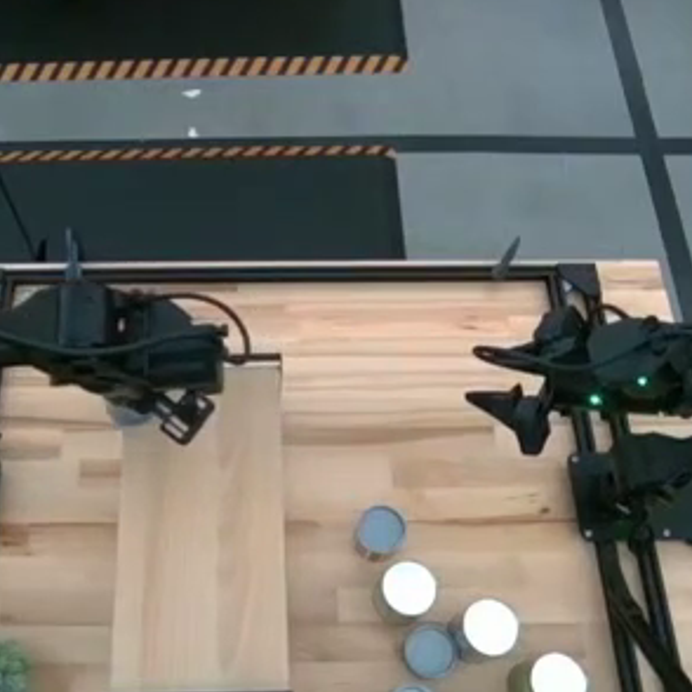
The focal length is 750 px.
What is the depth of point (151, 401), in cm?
78.2
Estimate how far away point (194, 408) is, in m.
0.766
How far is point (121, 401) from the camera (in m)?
0.724
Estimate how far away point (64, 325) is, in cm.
59.9
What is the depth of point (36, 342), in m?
0.599
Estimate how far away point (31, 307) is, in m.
0.615
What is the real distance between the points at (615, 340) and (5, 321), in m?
0.526
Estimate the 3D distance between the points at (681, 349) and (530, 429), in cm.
15.0
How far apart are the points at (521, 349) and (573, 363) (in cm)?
12.9
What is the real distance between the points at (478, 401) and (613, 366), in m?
0.173
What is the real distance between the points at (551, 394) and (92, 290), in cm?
46.8
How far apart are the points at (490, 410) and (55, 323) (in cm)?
46.0
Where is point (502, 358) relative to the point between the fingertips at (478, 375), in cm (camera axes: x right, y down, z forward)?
3.0, -1.9, 1.1
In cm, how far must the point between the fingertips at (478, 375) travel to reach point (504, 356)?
3.9
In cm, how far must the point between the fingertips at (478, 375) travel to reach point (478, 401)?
4.9
